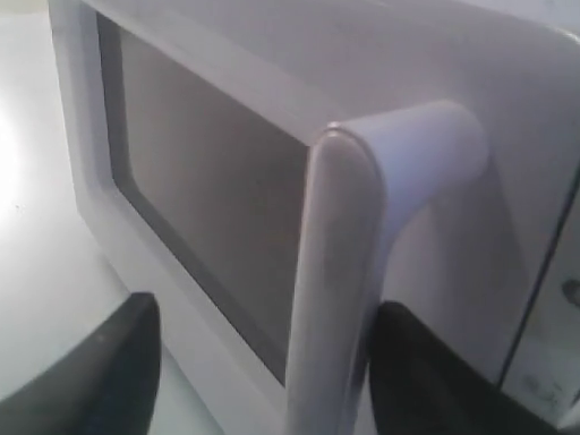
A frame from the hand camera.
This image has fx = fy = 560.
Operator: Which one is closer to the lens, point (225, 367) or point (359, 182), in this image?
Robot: point (359, 182)
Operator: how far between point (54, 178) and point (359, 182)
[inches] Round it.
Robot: 18
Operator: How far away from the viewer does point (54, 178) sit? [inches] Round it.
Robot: 20
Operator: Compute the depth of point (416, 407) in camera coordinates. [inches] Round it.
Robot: 4
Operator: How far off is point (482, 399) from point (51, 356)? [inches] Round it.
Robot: 12
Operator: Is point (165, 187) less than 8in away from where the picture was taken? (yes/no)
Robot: No.
